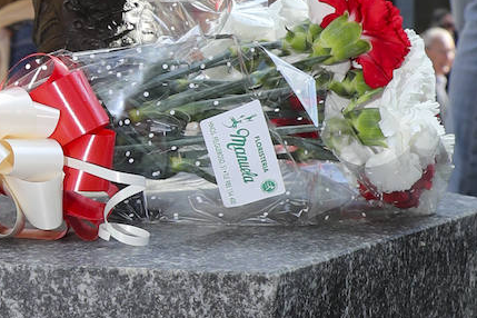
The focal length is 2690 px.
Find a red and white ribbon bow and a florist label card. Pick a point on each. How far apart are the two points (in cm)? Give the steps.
Red and white ribbon bow: pixel (5, 157), depth ~ 184.4 cm
Florist label card: pixel (242, 155), depth ~ 193.1 cm
Difference in the image plane ~ 17.2 cm
Depth difference = 193.1 - 184.4 = 8.7 cm
Total distance = sqrt(difference in the image plane**2 + depth difference**2) = sqrt(17.2**2 + 8.7**2) = 19.3 cm
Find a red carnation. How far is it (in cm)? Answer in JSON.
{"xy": [369, 26], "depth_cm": 194.6}
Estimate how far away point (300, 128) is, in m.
1.956
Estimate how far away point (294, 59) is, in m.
1.964
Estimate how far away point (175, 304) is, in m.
1.697
